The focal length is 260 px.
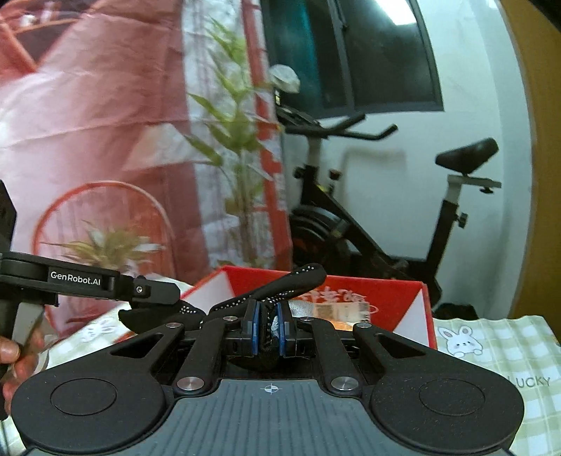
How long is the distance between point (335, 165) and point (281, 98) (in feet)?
1.925

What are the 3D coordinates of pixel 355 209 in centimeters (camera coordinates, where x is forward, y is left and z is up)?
(127.3, -44.3, 18.0)

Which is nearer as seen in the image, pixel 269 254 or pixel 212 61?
pixel 212 61

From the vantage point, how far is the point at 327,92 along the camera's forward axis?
4.366 feet

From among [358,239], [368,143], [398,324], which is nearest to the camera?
[398,324]

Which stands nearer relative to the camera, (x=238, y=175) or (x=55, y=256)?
(x=55, y=256)

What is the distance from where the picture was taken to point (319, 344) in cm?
7.6

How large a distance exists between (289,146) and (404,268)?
2.630 ft

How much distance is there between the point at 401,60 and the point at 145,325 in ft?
4.871

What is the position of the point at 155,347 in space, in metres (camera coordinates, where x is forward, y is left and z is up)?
(0.071, 0.035, -0.032)

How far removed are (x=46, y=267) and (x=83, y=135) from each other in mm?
578

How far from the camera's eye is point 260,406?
0.163ft

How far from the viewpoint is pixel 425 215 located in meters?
1.037

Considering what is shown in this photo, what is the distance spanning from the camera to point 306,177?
1094mm

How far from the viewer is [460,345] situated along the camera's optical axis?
1.044 ft

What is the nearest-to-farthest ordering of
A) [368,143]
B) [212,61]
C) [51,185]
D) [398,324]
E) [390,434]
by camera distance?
[390,434]
[398,324]
[51,185]
[212,61]
[368,143]

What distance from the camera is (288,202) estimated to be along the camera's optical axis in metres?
1.196

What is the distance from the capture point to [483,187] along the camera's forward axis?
2.066 ft

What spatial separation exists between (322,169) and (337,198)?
283mm

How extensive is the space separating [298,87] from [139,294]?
156.5cm

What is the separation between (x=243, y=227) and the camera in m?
0.931

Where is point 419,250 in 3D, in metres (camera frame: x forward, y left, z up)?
(1.094, -0.713, -0.028)

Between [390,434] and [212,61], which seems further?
[212,61]
